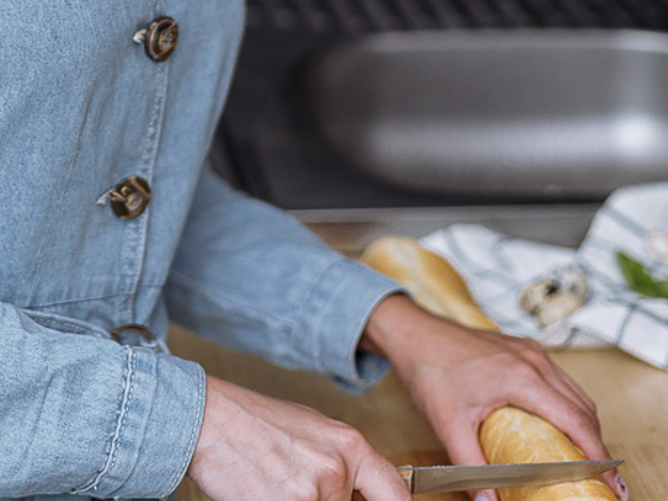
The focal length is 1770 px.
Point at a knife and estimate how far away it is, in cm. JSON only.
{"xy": [494, 475], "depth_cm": 112.4}
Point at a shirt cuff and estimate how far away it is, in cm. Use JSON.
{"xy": [153, 427], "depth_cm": 101.3}
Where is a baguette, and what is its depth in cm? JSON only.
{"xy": [514, 434], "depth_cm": 117.5}
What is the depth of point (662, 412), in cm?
131.5
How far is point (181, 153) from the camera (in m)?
1.132
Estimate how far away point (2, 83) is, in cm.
99.4
